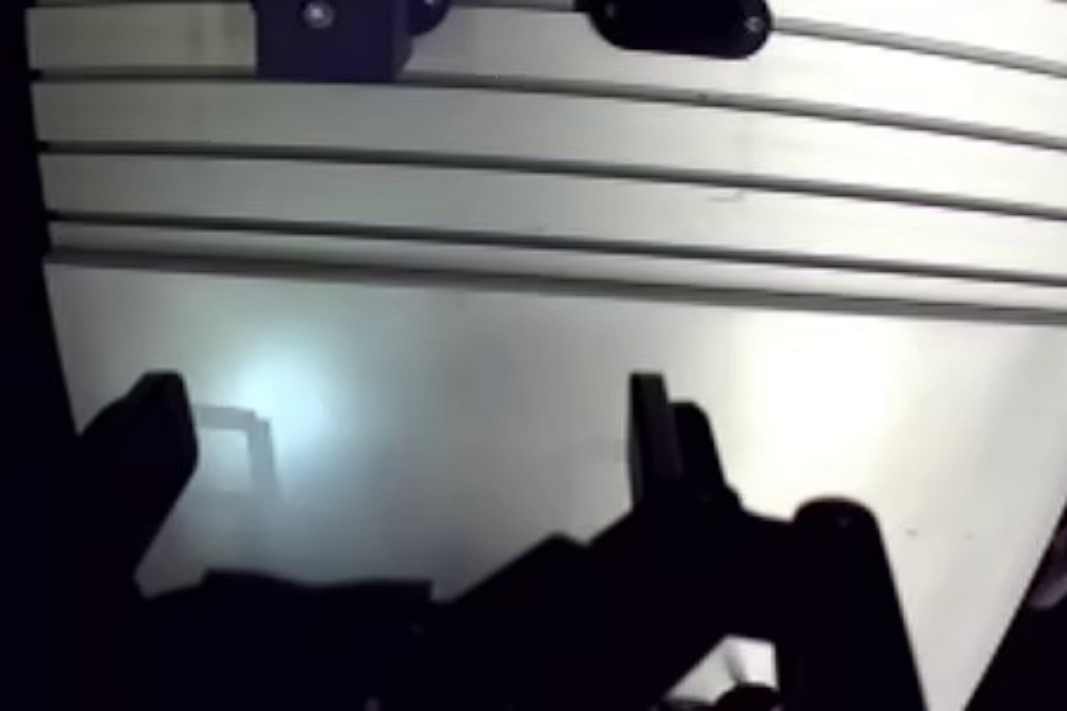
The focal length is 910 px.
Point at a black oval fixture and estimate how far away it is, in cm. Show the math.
Pixel: (662, 13)
Edges: (579, 5), (768, 24)
Span in pixels = sqrt((768 - 579)**2 + (24 - 5)**2) = 190 px
Physical span ~ 10.9 cm
Distance from the camera = focal length * physical span / span in pixels = 910 * 10.9 / 190 = 52.2 cm
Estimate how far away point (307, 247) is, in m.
0.570
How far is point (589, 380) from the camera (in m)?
0.600
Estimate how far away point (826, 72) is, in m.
0.525
